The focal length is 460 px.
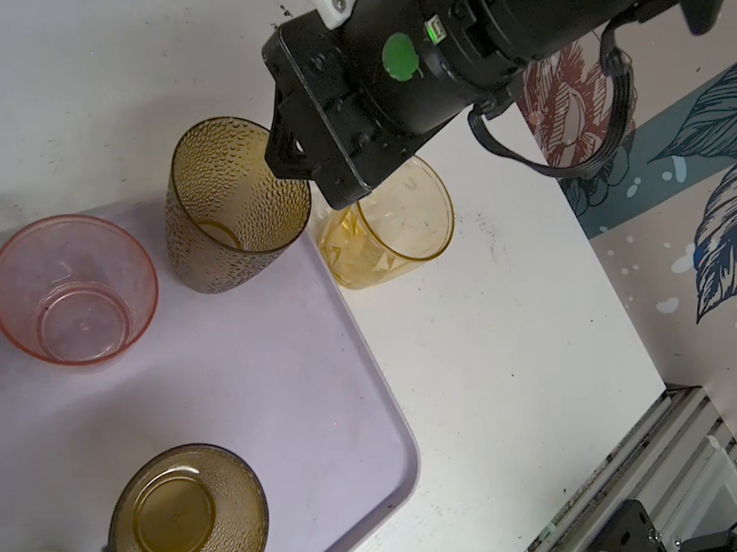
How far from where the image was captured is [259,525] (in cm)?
22.7

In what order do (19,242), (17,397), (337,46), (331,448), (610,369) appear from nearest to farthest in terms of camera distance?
(337,46), (19,242), (17,397), (331,448), (610,369)

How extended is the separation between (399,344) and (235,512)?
19.1 cm

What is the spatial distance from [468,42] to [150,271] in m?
0.181

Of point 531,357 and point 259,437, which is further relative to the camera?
point 531,357

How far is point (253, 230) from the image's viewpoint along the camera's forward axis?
1.037 ft

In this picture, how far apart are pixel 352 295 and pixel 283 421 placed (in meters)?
0.116

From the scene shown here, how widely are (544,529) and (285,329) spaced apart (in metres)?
0.290

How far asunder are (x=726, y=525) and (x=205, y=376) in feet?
1.971

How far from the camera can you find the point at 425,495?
1.191ft

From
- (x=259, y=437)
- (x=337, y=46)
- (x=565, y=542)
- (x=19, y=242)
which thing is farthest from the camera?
(x=565, y=542)

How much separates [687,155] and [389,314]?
0.388 meters

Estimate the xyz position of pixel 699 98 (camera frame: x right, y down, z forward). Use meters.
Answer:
(0.342, -0.169, 0.518)

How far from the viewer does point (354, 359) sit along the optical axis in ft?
1.212

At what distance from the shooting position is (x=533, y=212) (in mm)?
551

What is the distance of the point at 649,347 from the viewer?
64.0 centimetres

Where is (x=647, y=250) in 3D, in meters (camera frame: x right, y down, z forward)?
(0.346, -0.027, 0.605)

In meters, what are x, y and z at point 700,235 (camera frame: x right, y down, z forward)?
(0.374, -0.040, 0.553)

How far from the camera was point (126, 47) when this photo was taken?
367mm

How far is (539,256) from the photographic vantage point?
53.2 centimetres

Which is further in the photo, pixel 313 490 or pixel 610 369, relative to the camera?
pixel 610 369

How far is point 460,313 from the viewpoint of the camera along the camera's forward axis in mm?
445

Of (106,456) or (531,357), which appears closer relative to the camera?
(106,456)
